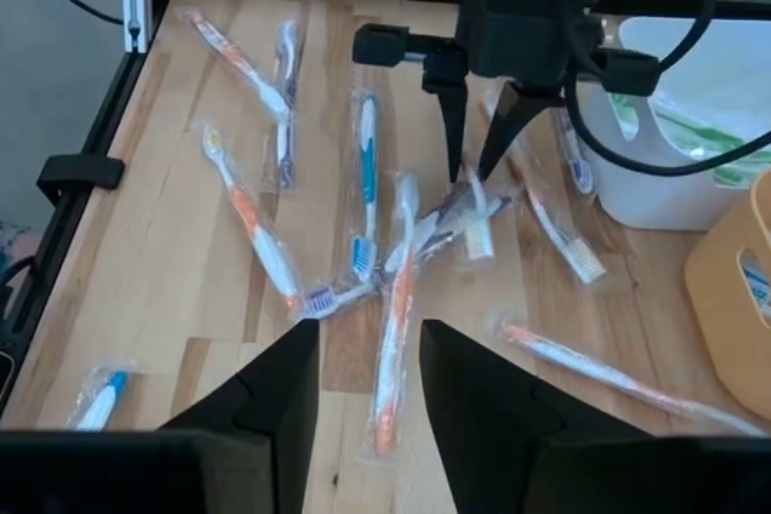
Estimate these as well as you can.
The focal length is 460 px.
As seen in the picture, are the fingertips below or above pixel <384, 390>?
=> above
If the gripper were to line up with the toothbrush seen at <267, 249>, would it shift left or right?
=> left
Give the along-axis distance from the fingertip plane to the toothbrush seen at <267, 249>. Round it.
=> around 0.19 m
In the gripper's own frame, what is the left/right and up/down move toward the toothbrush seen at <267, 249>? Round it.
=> left 0.05 m and down 0.04 m
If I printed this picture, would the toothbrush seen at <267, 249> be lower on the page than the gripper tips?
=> no
